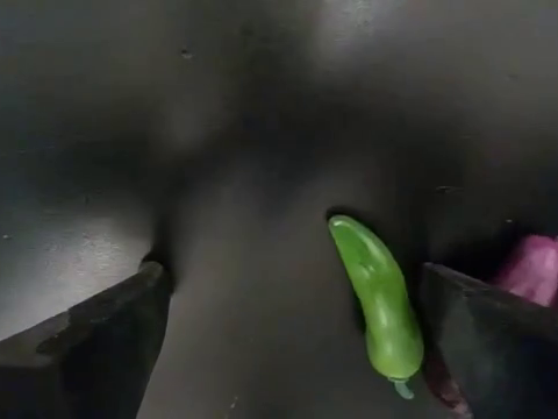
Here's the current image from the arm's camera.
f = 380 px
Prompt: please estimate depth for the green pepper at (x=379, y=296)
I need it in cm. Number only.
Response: 9.9

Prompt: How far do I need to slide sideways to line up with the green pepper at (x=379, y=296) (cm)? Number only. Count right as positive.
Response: +2.1

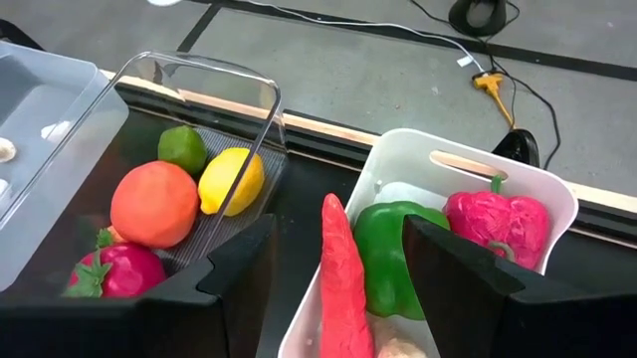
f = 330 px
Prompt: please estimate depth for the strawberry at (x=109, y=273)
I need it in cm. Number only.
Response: 24.4

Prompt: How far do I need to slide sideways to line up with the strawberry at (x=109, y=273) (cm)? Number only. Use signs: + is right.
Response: -16.8

